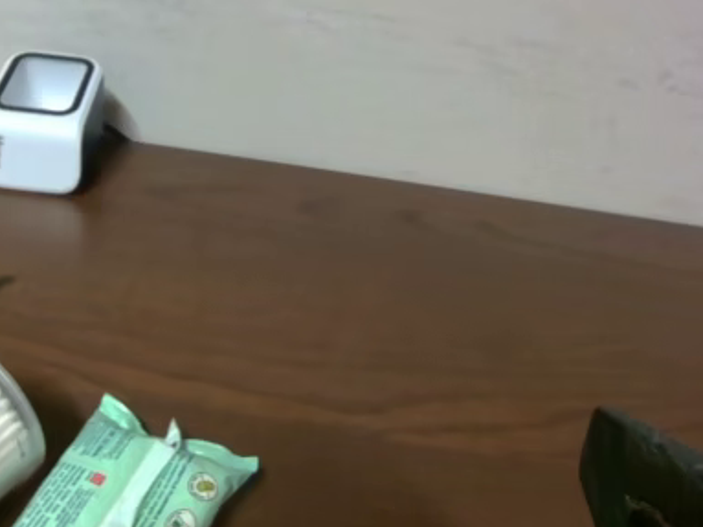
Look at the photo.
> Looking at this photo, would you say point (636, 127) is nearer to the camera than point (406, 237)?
no
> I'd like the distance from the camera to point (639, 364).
Its depth is about 427 mm.
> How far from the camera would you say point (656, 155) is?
Point (656, 155) sits about 615 mm away.
